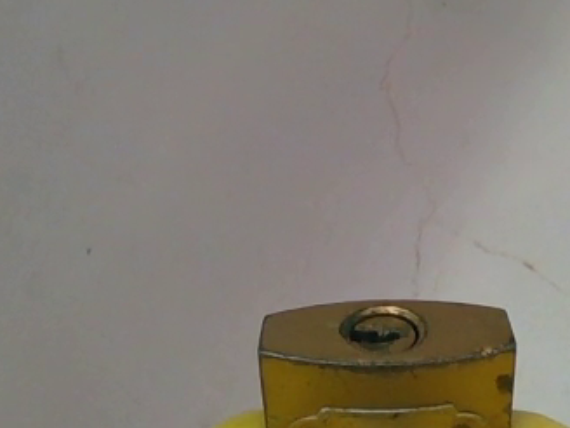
depth excess of the surface at (x=327, y=20) over the surface at (x=503, y=373):
15.7 cm
depth to the brass padlock at (x=386, y=397):
7.9 cm
3D dist the surface at (x=11, y=54) to the brass padlock at (x=386, y=397):
21.2 cm
the surface at (x=327, y=399) distance from viewpoint:
8.0 cm
